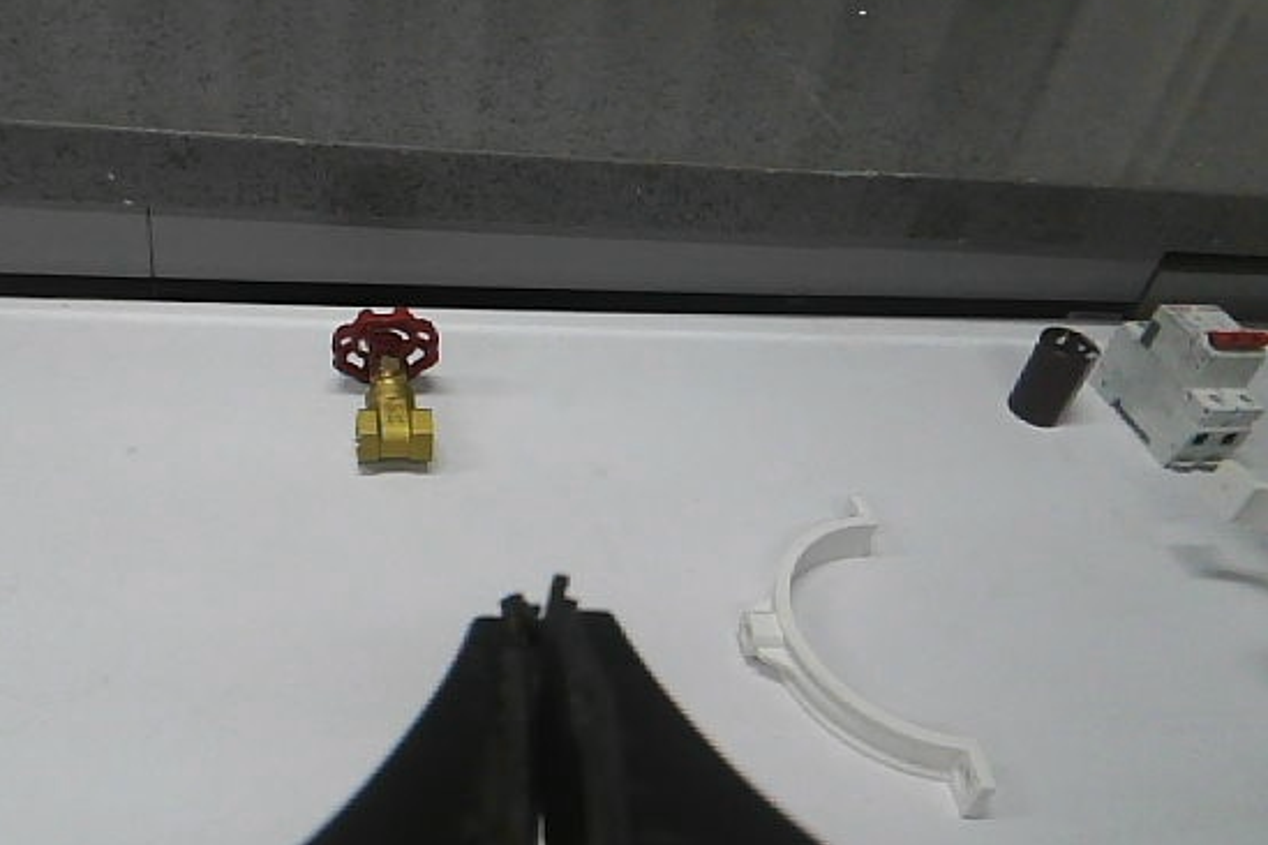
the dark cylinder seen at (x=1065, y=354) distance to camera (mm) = 586
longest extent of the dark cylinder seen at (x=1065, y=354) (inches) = 2.0
